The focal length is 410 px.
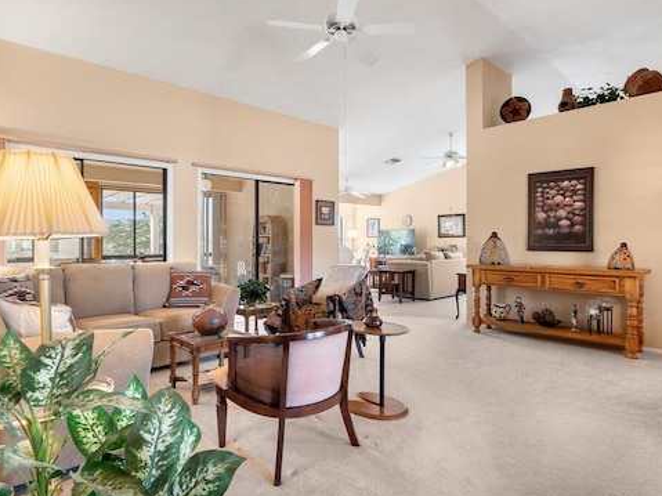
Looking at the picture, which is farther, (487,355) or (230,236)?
(230,236)

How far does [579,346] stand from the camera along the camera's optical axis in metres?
4.51

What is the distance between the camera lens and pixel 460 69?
559cm

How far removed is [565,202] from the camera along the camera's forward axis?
15.6ft

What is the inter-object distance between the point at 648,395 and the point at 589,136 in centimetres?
282

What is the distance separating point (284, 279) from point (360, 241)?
6964 millimetres

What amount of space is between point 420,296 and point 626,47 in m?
4.95

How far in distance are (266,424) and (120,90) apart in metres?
3.90

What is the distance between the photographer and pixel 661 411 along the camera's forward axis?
2815mm

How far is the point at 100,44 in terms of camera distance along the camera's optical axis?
401 cm

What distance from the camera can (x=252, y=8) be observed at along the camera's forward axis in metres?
3.85

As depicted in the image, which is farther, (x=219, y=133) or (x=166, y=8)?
(x=219, y=133)

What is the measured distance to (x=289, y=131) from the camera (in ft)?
20.2

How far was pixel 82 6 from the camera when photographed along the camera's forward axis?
3.48 meters

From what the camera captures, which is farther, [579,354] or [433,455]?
[579,354]

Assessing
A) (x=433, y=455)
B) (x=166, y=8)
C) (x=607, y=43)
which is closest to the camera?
(x=433, y=455)

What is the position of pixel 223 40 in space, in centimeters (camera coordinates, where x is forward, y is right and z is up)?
(427, -113, 217)

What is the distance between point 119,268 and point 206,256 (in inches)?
69.3

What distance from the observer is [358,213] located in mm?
13180

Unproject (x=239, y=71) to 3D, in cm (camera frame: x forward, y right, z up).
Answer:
(486, -108, 210)

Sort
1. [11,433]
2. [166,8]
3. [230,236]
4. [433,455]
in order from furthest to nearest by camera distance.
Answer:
[230,236], [166,8], [433,455], [11,433]

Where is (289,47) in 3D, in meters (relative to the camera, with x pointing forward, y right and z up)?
(4.58, -0.46, 2.24)

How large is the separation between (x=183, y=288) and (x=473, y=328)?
3612 millimetres
